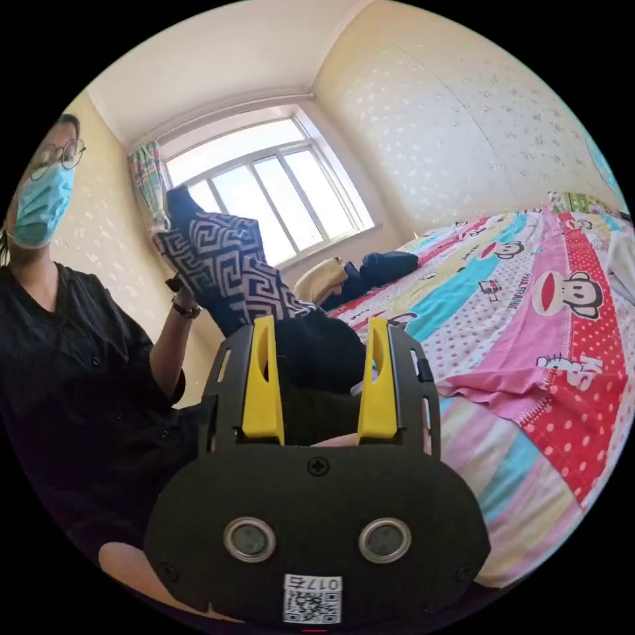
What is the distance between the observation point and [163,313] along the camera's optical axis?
106.5 cm

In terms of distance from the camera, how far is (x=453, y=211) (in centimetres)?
118.2

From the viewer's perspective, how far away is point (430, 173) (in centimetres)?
111.7

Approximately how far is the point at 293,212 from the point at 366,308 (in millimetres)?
1632

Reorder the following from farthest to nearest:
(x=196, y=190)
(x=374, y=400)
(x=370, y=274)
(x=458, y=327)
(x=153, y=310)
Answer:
1. (x=196, y=190)
2. (x=153, y=310)
3. (x=370, y=274)
4. (x=458, y=327)
5. (x=374, y=400)

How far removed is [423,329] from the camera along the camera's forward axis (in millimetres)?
324

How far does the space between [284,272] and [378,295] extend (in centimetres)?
116.3

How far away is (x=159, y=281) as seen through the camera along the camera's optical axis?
3.753 feet

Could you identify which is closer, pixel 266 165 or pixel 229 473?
pixel 229 473

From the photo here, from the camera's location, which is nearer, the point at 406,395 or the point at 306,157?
the point at 406,395

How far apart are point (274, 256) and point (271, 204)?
55.3 centimetres

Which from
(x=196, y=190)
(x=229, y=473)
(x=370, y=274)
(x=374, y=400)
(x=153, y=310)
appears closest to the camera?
(x=229, y=473)

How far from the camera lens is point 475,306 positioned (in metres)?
0.294

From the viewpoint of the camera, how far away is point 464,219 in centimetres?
113.3

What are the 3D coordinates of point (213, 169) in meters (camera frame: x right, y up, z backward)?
(-1.102, 1.618, -1.358)

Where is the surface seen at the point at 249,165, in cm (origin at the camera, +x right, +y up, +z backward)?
(-72.6, 166.5, -144.6)

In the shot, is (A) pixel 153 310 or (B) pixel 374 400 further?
(A) pixel 153 310

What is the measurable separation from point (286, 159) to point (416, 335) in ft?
7.500

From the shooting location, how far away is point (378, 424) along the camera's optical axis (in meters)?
0.060

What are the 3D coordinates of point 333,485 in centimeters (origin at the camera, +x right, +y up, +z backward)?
(0.4, -4.4, -3.9)

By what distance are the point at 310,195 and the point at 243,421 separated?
218.8cm

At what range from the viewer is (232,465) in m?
0.042

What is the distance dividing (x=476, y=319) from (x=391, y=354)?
1.016ft
